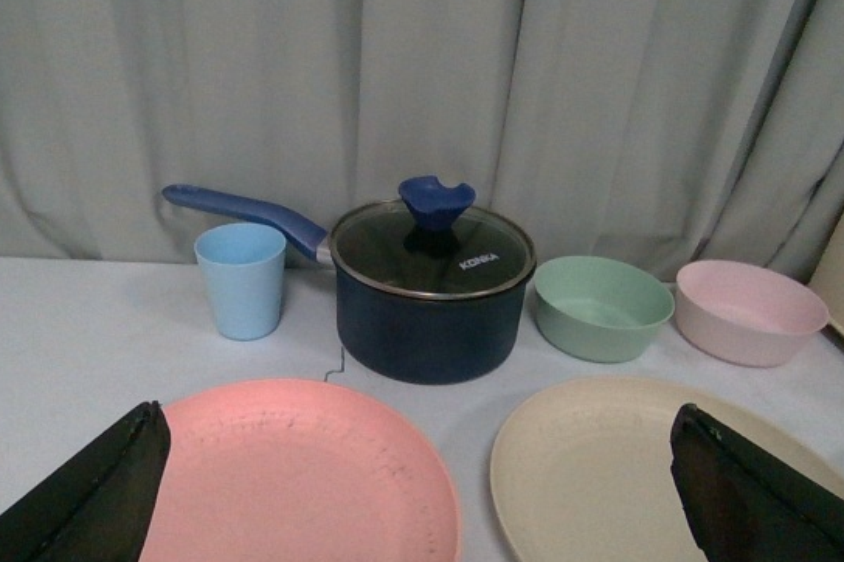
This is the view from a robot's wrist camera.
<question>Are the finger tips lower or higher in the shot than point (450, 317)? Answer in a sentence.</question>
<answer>In the shot, the finger tips appear lower than point (450, 317).</answer>
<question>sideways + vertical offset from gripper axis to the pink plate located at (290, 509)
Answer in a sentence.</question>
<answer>You'd move 4.6 cm left and 25.4 cm down.</answer>
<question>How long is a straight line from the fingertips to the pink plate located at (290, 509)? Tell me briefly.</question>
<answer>Close to 31.9 cm.</answer>
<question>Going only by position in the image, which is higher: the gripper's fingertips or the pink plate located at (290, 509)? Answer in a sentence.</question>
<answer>In the image, the gripper's fingertips appear higher than the pink plate located at (290, 509).</answer>
